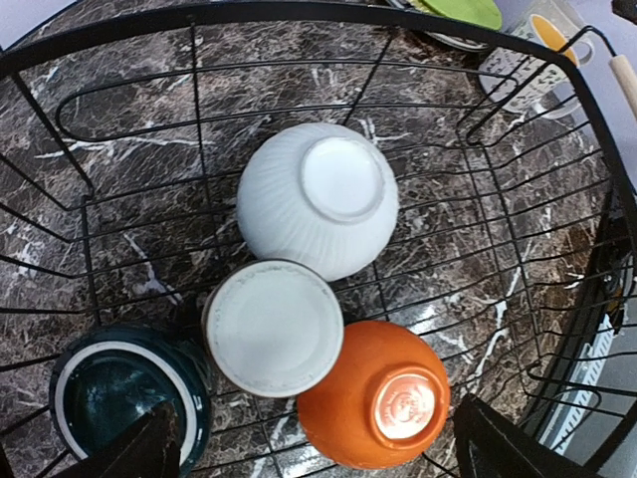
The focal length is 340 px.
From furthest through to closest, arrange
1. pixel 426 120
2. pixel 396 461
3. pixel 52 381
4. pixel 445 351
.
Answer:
pixel 426 120
pixel 445 351
pixel 396 461
pixel 52 381

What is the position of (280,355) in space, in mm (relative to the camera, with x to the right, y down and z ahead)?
(-14, 52, 150)

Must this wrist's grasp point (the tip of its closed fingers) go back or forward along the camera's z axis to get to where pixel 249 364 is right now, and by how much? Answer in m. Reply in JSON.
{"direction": "forward", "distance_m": 0.052}

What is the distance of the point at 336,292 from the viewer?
0.275m

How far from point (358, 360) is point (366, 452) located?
6.1 cm

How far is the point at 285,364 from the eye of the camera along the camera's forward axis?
14.9 cm

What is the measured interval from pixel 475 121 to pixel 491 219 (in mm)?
137

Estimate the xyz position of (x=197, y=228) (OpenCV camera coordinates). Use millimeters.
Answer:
(-88, -9, 259)

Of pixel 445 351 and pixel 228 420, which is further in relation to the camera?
pixel 445 351

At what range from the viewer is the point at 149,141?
0.863 ft

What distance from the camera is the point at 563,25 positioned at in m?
0.298

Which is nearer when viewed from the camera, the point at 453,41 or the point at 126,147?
the point at 126,147

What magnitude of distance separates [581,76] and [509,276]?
8.62 inches

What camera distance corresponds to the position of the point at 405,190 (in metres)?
0.314

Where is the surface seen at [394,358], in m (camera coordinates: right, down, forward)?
(0.053, 0.074, 0.201)

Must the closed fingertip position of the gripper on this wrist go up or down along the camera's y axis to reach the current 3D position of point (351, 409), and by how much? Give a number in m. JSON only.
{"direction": "down", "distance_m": 0.047}

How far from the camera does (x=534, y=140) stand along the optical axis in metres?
0.396

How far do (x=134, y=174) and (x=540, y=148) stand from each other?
498 mm

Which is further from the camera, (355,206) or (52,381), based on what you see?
(355,206)

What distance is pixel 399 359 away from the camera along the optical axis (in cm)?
20.0

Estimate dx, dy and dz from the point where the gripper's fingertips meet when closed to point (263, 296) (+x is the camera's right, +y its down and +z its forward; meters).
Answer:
(-0.024, -0.029, 0.061)

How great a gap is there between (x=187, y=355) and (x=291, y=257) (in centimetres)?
8.7

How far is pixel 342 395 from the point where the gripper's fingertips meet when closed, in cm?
10.9

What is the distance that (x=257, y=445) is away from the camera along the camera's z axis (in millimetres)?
231

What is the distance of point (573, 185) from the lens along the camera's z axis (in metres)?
0.401

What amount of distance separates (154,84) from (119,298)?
7.70 inches

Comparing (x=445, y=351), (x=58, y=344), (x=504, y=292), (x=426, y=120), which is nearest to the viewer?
(x=58, y=344)
